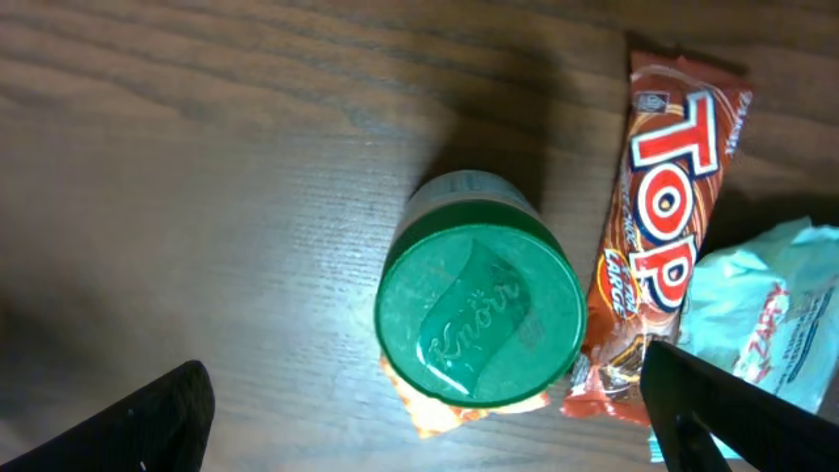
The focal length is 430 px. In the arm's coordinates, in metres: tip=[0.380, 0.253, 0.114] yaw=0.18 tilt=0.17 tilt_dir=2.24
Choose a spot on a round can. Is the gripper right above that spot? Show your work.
Round can: at (481, 302)
Spot straight below the gripper: (425, 316)
Gap right in the picture: about 0.017 m
Gap up in the picture: about 0.005 m
Picture right, in the arm's axes = (cos(yaw), sin(yaw)) = (cos(0.18), sin(0.18)) = (0.984, 0.179)
Picture up, in the arm's axes = (-sin(yaw), cos(yaw)) = (-0.179, 0.984)
Move = gap right * picture right + gap up * picture up = 0.017 * (0.984, 0.179) + 0.005 * (-0.179, 0.984) = (0.016, 0.008) m
Goal = tip + move = (0.380, 0.253) + (0.016, 0.008) = (0.396, 0.261) m
Distance to move = sqrt(0.016^2 + 0.008^2) = 0.018 m
Lined up (within 0.02 m)? 0.018 < 0.02, so yes
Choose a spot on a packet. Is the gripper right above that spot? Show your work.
Packet: at (691, 98)
Spot straight below the gripper: (425, 316)
Gap right in the picture: about 0.099 m
Gap up in the picture: about 0.065 m
Picture right, in the arm's axes = (cos(yaw), sin(yaw)) = (cos(0.18), sin(0.18)) = (0.984, 0.179)
Picture up, in the arm's axes = (-sin(yaw), cos(yaw)) = (-0.179, 0.984)
Move = gap right * picture right + gap up * picture up = 0.099 * (0.984, 0.179) + 0.065 * (-0.179, 0.984) = (0.086, 0.082) m
Goal = tip + move = (0.380, 0.253) + (0.086, 0.082) = (0.466, 0.335) m
Distance to move = sqrt(0.086^2 + 0.082^2) = 0.119 m
Lined up (within 0.02 m)? 0.119 >= 0.02, so no
